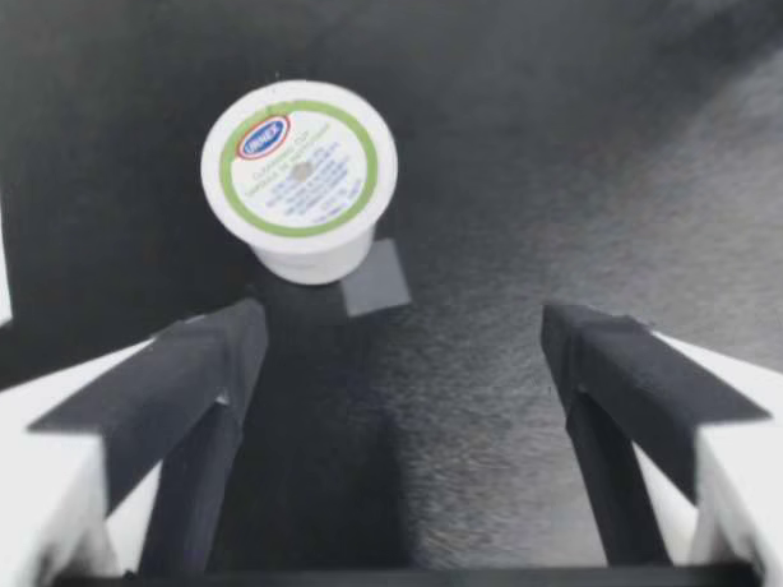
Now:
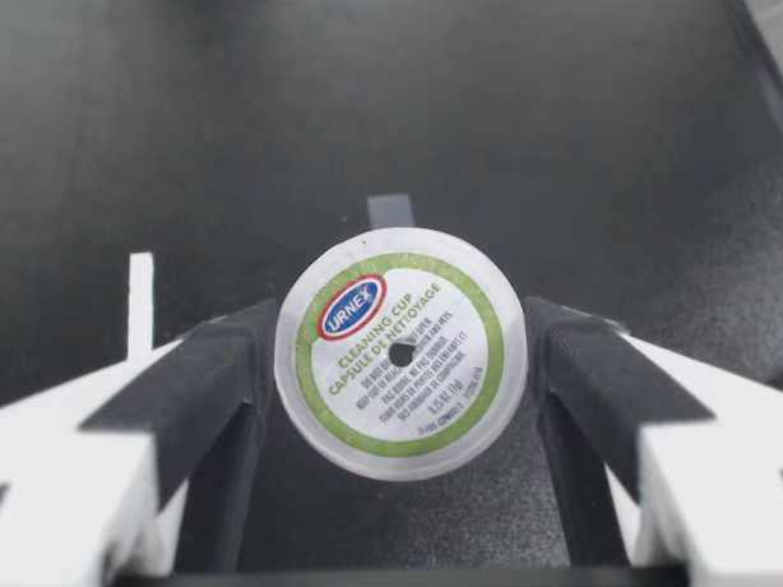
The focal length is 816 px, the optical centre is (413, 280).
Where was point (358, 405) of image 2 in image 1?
moved
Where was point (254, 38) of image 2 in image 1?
out of view
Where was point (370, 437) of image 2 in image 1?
moved
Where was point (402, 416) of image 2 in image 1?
moved
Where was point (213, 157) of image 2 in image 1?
out of view
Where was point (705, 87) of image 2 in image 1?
out of view
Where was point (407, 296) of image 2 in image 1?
moved
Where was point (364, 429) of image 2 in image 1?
moved
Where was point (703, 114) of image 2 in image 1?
out of view
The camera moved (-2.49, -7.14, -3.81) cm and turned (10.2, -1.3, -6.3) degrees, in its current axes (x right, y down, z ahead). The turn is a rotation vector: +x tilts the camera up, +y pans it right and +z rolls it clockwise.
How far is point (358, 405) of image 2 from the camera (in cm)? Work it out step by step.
Same point in image 1: it moved, so can't triangulate
Depth by eye ≈ 12.8 cm
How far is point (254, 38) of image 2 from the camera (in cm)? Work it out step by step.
Same point in image 1: out of view, so can't triangulate
Depth by eye ≈ 39.7 cm
